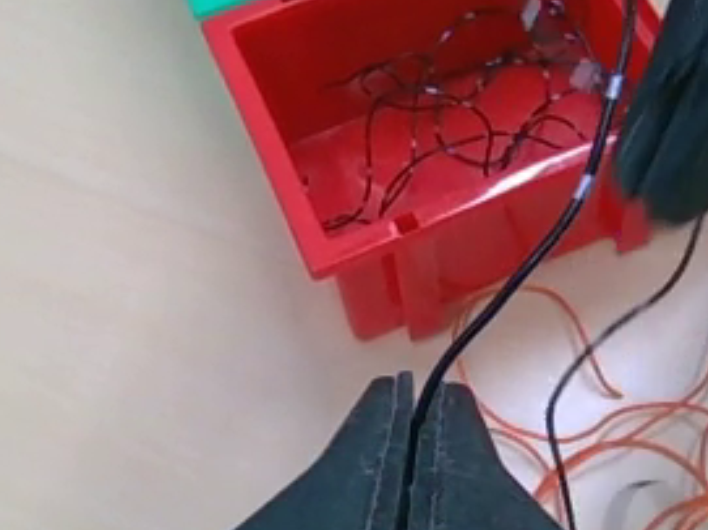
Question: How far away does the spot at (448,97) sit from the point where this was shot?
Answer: Roughly 44.2 centimeters

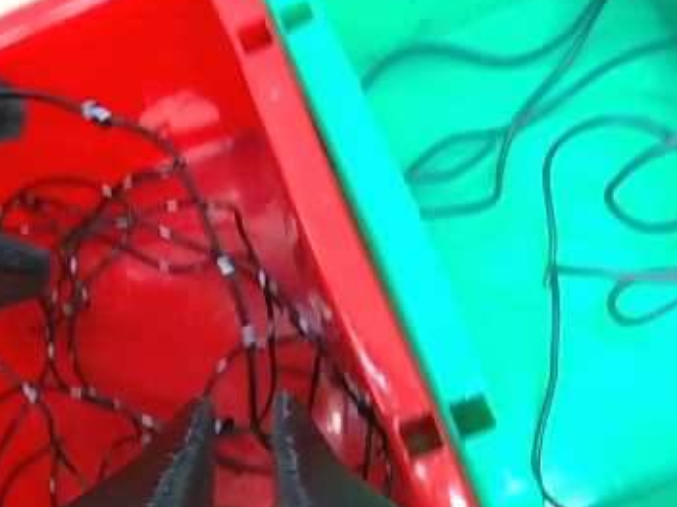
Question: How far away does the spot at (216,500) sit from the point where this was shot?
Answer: Roughly 20.2 centimeters

